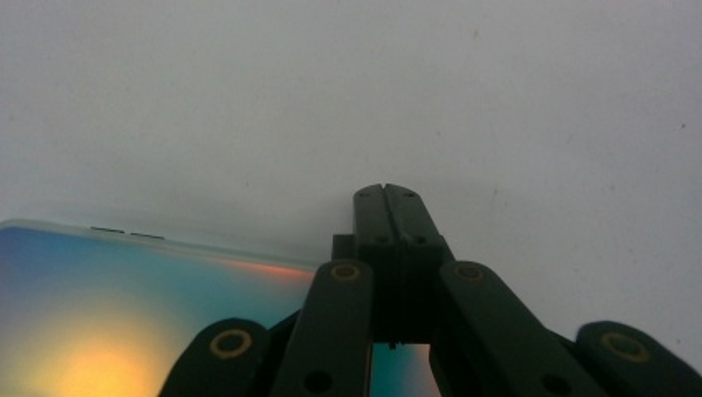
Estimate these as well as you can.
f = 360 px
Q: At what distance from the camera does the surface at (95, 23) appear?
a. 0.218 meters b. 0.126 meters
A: b.
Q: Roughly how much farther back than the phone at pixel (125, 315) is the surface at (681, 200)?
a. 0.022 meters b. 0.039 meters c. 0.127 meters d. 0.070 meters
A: a.
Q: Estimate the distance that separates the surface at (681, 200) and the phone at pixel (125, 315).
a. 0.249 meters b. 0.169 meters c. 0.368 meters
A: b.
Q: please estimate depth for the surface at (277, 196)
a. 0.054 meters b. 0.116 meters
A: b.
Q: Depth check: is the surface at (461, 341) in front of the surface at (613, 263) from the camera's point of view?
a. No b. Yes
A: b.
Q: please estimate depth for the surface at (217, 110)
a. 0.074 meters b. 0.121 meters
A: b.
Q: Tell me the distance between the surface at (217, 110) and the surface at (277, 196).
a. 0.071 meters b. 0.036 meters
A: b.
